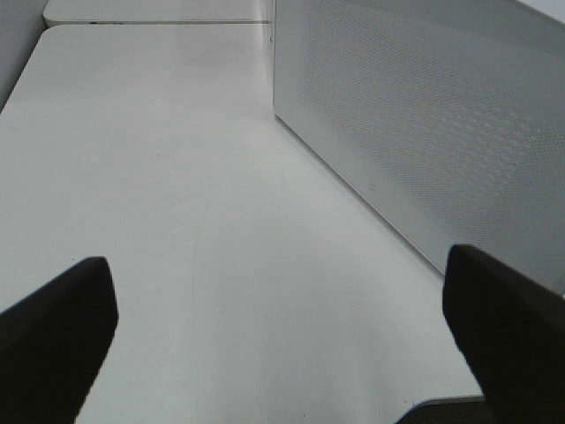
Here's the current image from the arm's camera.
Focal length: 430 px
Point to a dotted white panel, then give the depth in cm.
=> (424, 124), 34 centimeters
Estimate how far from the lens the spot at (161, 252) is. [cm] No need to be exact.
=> 42 centimeters.
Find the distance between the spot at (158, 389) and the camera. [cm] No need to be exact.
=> 34 centimeters.
